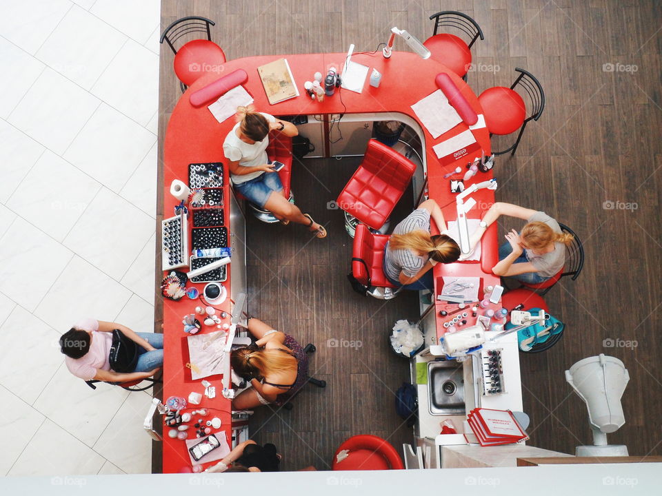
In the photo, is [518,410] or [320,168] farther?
[320,168]

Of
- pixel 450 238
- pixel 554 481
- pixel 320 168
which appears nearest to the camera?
pixel 554 481

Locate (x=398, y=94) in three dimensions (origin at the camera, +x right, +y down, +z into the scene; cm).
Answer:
(55, -123, 372)

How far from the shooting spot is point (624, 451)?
2.78m

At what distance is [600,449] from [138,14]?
5638 mm

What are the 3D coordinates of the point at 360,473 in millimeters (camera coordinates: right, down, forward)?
(140, 1055, 2162)

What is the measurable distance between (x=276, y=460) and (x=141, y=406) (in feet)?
5.22

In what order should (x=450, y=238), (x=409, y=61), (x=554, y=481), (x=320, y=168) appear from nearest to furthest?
(x=554, y=481), (x=450, y=238), (x=409, y=61), (x=320, y=168)

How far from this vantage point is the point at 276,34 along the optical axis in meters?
4.88

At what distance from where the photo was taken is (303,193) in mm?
4652

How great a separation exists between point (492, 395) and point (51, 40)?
5.46m

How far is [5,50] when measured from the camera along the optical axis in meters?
4.88

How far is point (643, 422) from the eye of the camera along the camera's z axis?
13.6 feet

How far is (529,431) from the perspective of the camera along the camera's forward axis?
412 centimetres

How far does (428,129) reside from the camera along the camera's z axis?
368cm

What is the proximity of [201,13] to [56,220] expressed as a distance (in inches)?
102

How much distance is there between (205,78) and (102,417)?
3117mm

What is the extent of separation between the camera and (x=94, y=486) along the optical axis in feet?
6.97

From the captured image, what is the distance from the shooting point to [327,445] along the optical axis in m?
4.15

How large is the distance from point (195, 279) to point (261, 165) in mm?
1057

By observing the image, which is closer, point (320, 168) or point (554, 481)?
point (554, 481)

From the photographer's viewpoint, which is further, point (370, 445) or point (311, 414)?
point (311, 414)

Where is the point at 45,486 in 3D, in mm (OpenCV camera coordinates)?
(-1344, 1124, 2178)
